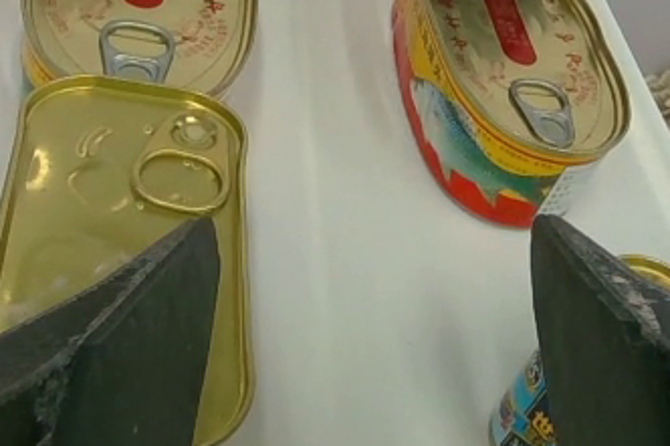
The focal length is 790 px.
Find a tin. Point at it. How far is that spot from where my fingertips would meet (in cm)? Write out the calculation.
Where the fingertips would meet: pixel (371, 233), depth ≈ 14.9 cm
Tin: pixel (513, 91), depth ≈ 27.1 cm
Forward = object depth - fingertip depth = 27.1 - 14.9 = 12.2 cm
Right of the fingertips ≈ 4.7 cm
Down from the fingertips ≈ -3.3 cm
Straight-line distance = √(forward² + right² + down²) = √(12.2² + 4.7² + (-3.3)²) = 13.5 cm
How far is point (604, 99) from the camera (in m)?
0.282
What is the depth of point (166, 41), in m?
0.235
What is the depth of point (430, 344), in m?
0.236
